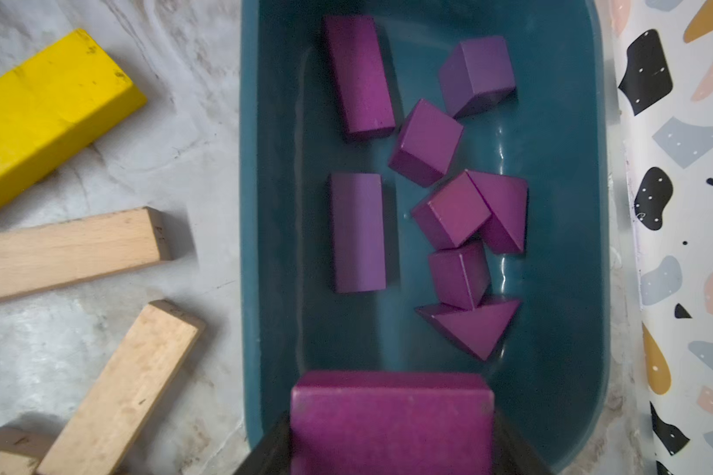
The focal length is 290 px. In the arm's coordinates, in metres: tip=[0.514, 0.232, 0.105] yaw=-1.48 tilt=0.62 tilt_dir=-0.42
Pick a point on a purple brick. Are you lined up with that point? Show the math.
Purple brick: pixel (390, 433)
Going straight down, the gripper lands at: (393, 425)
Offset right in the image ≈ -0.004 m
Offset up in the image ≈ 0.003 m
Image right, in the arm's axes = (cos(yaw), sin(yaw)) = (cos(-1.48), sin(-1.48)) = (0.091, -0.996)
Image up, in the arm's axes = (-sin(yaw), cos(yaw)) = (0.996, 0.091)
Move = offset right * image right + offset up * image up = -0.004 * (0.091, -0.996) + 0.003 * (0.996, 0.091) = (0.003, 0.004) m
New position = tip + move = (0.514, 0.232) + (0.003, 0.004) = (0.517, 0.236) m
Length of the move = sqrt(0.003^2 + 0.004^2) = 0.005 m
Lined up (within 0.02 m)? 0.005 < 0.02, so yes
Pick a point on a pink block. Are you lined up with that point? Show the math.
Pink block: pixel (451, 212)
Going straight down, the gripper lands at: (393, 425)
Offset right in the image ≈ 0.048 m
Offset up in the image ≈ 0.079 m
Image right, in the arm's axes = (cos(yaw), sin(yaw)) = (cos(-1.48), sin(-1.48)) = (0.091, -0.996)
Image up, in the arm's axes = (-sin(yaw), cos(yaw)) = (0.996, 0.091)
Move = offset right * image right + offset up * image up = 0.048 * (0.091, -0.996) + 0.079 * (0.996, 0.091) = (0.083, -0.041) m
New position = tip + move = (0.514, 0.232) + (0.083, -0.041) = (0.597, 0.191) m
Length of the move = sqrt(0.083^2 + (-0.041)^2) = 0.093 m
Lined up (within 0.02 m)? 0.093 >= 0.02, so no
